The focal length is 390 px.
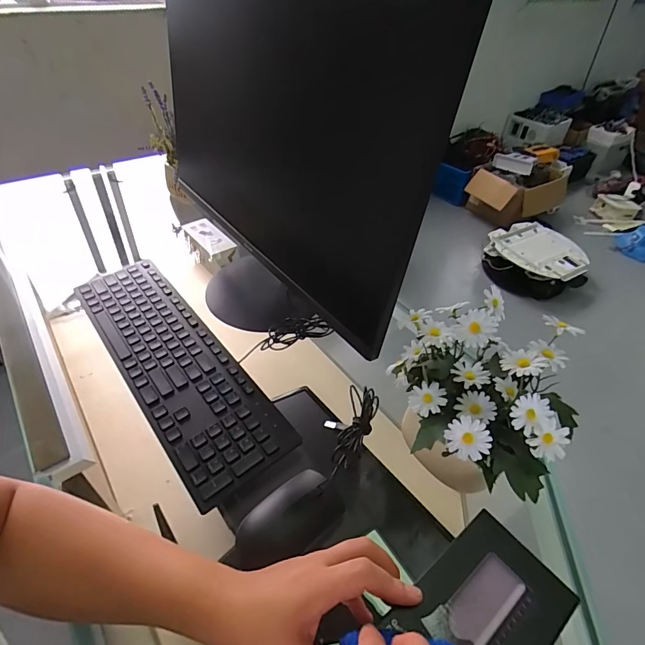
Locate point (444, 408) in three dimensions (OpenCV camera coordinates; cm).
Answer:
(11.5, 8.1, 37.3)

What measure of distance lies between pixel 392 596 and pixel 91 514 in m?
0.258

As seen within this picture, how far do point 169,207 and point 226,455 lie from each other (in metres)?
2.167

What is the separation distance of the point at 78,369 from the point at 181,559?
702 millimetres

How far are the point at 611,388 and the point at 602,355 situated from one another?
299mm

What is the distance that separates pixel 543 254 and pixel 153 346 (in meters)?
2.196

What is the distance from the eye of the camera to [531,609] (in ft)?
0.929

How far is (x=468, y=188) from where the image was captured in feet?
8.477

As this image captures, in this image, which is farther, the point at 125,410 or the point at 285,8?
the point at 125,410

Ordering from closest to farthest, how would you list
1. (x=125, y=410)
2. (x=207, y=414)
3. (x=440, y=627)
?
(x=440, y=627), (x=207, y=414), (x=125, y=410)

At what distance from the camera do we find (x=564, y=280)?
2074mm

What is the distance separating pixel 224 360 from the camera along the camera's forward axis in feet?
1.710

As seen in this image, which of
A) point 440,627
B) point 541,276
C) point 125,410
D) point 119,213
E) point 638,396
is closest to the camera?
point 440,627

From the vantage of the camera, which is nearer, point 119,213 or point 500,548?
point 500,548

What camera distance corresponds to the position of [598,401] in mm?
1849

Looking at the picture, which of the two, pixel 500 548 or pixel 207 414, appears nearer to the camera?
pixel 500 548

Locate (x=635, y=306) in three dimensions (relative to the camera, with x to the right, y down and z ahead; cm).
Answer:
(175.7, -9.0, 221.3)

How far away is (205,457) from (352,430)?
164 mm

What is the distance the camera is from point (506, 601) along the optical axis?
286 mm

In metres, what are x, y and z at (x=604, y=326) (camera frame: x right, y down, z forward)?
(1.618, 0.021, 2.262)

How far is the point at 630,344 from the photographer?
2.092 meters

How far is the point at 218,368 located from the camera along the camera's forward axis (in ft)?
1.681

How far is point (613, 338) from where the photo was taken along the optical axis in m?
2.180
